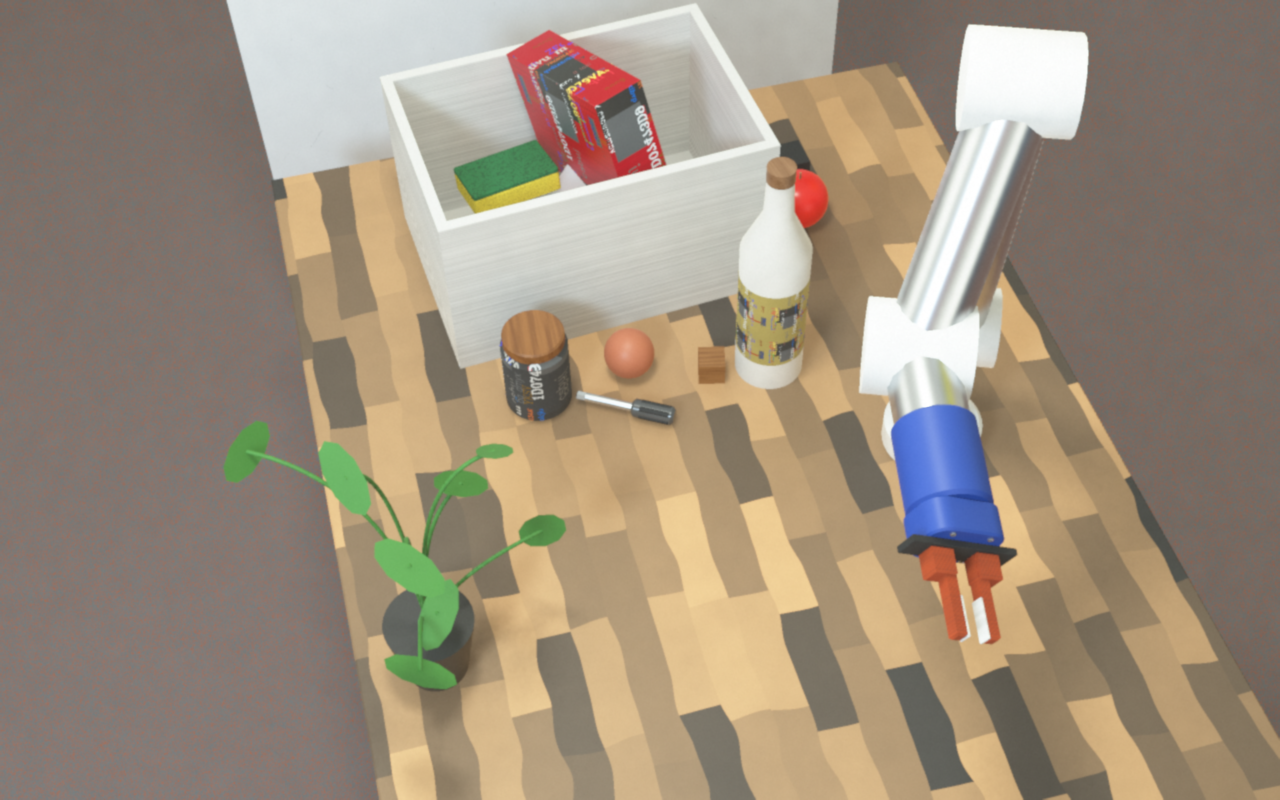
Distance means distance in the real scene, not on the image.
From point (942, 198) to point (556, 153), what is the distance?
72.4 cm

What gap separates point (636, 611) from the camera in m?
1.642

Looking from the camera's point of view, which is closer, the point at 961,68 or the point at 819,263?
the point at 961,68

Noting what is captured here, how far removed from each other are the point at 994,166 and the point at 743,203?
1.914 ft

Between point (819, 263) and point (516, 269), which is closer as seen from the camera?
point (516, 269)

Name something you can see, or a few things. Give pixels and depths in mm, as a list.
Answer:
- bottle [773,286]: 1690 mm
- cube [711,365]: 1805 mm

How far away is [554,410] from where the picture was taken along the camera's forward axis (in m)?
1.784

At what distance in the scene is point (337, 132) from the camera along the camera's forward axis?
7.670 feet

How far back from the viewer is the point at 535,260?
5.760ft

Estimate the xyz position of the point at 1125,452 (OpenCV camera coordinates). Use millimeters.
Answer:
(763, 82, 2554)

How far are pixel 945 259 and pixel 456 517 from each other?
26.27 inches

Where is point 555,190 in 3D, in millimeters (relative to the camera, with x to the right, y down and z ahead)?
(-97, -240, 1864)

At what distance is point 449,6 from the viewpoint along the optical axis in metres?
2.222

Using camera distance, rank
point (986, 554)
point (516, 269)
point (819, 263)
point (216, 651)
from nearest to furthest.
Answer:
point (986, 554), point (516, 269), point (819, 263), point (216, 651)

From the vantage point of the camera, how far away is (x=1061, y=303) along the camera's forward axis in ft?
9.030

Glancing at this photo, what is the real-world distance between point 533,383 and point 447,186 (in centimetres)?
35.6

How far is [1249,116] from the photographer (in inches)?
119.61

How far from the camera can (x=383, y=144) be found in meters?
2.377
